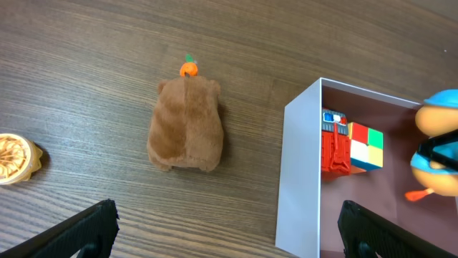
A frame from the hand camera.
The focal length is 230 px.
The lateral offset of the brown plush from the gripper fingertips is 41 millimetres to the left.
